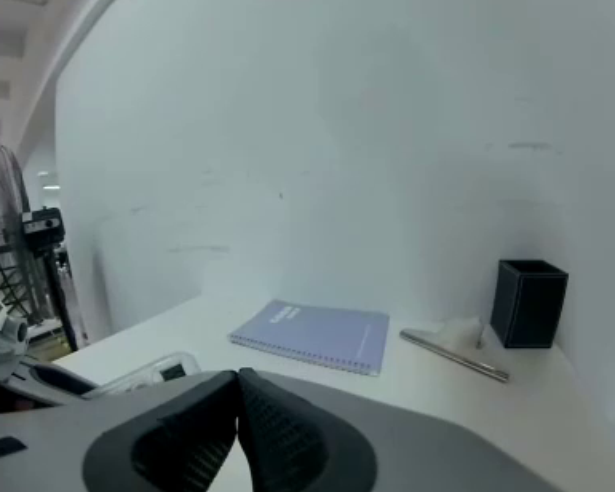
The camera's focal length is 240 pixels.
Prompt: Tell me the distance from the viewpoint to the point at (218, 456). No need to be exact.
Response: 8 cm.

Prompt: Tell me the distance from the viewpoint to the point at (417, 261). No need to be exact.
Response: 47 cm.

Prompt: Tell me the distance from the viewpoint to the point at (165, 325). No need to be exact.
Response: 47 cm.

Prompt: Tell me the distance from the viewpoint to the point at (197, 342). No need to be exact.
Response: 41 cm.

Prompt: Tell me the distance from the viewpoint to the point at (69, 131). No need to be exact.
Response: 93 cm.

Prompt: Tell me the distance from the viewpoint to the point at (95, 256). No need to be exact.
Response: 97 cm.

